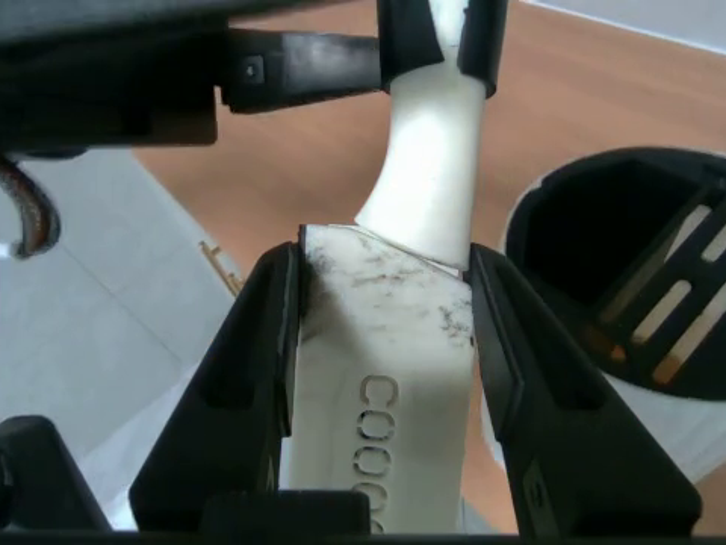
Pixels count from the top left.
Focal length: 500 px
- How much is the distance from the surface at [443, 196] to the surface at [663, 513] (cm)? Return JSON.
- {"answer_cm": 7.7}
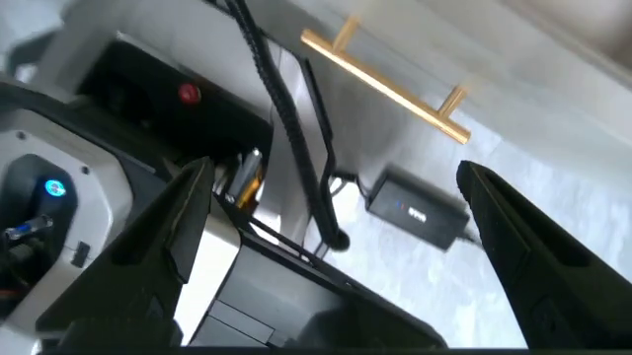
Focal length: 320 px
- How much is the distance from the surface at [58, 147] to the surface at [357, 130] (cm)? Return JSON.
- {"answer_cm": 57.4}
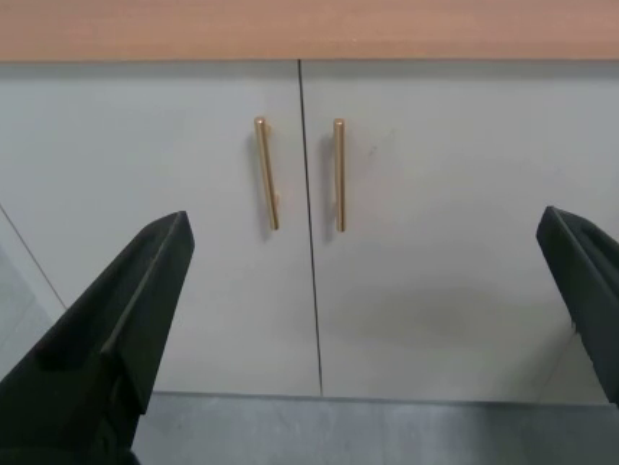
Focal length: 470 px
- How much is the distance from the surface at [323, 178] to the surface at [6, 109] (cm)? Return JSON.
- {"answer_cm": 34.9}
